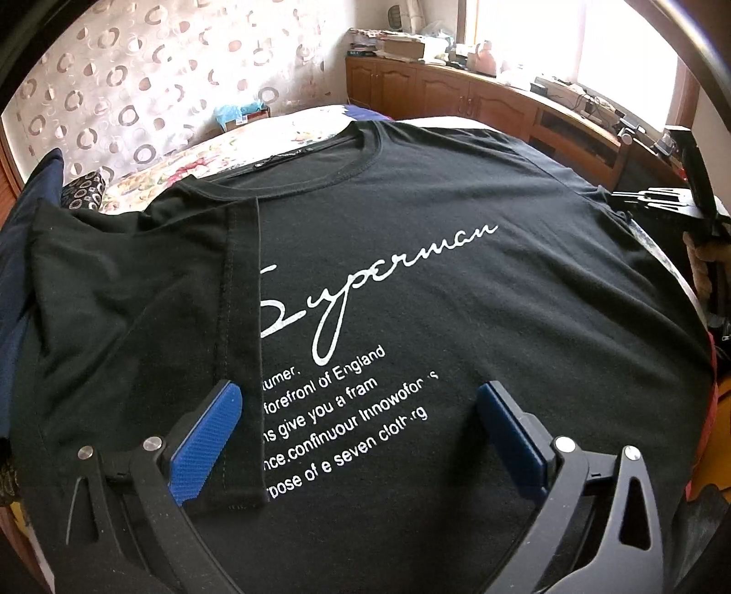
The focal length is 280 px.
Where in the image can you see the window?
(594, 41)

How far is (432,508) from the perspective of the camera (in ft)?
0.265

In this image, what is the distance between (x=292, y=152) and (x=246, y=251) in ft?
0.467

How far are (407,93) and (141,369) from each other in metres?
1.768

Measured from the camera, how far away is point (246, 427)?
3.90 inches

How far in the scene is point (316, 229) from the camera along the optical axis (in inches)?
6.57

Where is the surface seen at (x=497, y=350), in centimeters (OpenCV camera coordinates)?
(6.4, 1.9, 11.8)

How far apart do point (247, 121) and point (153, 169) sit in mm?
699

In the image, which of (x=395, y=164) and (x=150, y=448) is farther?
(x=395, y=164)

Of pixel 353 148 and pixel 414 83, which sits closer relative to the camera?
pixel 353 148

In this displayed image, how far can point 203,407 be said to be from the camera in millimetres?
85

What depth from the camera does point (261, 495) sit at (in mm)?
83

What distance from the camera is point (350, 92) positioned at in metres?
1.588

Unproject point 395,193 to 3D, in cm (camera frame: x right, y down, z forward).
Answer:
(2.6, -8.2, 18.9)

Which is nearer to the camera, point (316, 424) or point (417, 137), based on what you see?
point (316, 424)

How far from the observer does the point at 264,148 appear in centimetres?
80.3

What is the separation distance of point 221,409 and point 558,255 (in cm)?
20.8

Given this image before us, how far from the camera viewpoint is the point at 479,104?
39.83 inches
